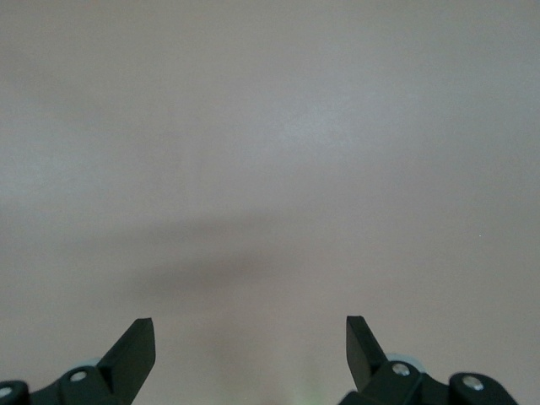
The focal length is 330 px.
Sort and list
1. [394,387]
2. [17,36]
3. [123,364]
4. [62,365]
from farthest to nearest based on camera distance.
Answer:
[62,365] > [17,36] > [123,364] > [394,387]

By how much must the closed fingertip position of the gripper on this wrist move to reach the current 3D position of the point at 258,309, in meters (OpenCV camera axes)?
(-0.017, 0.156, 0.505)

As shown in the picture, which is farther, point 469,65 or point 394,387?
point 469,65

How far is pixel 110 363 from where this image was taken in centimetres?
11.6

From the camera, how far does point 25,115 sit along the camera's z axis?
0.623m

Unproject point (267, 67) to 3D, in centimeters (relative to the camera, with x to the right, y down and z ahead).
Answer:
(-1.0, -25.7, 61.1)

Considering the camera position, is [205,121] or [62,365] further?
[62,365]

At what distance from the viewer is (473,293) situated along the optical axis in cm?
66.1

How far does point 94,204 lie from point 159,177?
0.144 meters

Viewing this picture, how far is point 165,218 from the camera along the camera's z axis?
2.123ft

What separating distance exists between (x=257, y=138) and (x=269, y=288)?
0.987 feet

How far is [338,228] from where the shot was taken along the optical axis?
647mm

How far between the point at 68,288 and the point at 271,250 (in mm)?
424

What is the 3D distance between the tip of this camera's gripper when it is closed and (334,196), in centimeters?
50.0

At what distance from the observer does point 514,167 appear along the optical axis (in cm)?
63.0

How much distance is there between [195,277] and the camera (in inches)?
26.03

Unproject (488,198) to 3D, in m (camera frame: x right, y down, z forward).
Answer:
(0.425, -0.010, 0.638)

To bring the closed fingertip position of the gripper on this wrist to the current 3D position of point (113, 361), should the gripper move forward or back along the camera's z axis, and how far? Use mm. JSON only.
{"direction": "back", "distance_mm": 47}

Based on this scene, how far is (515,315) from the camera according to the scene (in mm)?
666

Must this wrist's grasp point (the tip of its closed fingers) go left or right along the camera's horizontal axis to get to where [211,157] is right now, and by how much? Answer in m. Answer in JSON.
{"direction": "left", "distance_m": 0.107}

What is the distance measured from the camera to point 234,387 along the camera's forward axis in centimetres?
69.0

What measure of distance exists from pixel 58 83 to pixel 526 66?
2.904ft

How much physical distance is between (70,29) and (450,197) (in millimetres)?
794

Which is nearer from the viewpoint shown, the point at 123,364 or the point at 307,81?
the point at 123,364

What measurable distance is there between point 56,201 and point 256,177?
39.9 cm

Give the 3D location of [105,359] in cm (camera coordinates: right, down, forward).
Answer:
(-6.1, 5.7, 11.8)

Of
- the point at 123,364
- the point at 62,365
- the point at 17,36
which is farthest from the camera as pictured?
the point at 62,365
